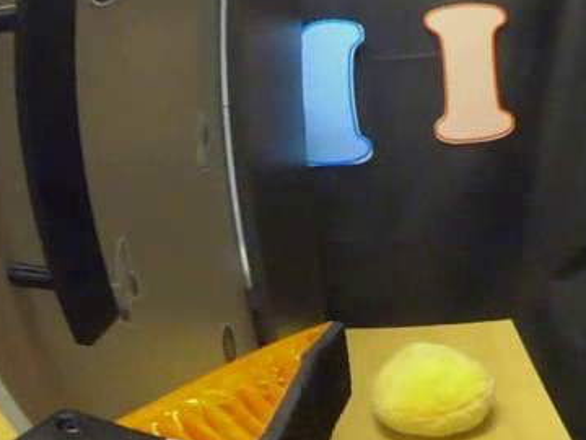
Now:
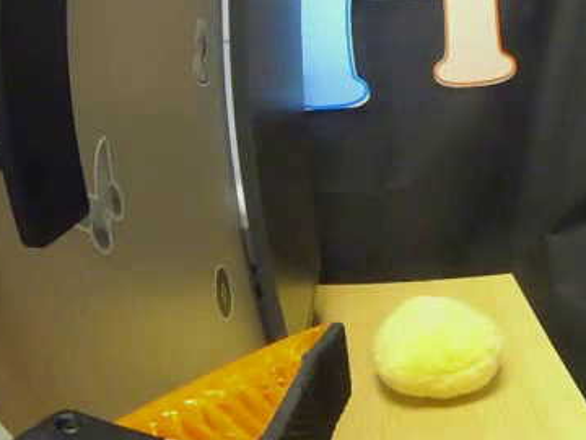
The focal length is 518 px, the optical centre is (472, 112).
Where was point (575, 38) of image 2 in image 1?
[573, 93]
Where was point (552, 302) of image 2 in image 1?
[549, 344]
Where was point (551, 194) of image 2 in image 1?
[550, 243]
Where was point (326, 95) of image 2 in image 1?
[329, 152]
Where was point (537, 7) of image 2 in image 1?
[536, 63]
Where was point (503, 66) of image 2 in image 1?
[502, 122]
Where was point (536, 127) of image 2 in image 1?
[536, 180]
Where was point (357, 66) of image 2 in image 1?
[360, 124]
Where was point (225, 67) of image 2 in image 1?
[227, 145]
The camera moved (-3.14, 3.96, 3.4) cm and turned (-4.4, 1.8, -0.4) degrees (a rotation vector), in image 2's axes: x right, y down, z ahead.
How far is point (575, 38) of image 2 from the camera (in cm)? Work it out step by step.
In image 1: (573, 93)
Lens distortion: too large to triangulate
Depth ≈ 100.4 cm
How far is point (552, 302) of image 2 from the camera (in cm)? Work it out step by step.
In image 1: (549, 344)
Lens distortion: too large to triangulate
Depth ≈ 102.4 cm
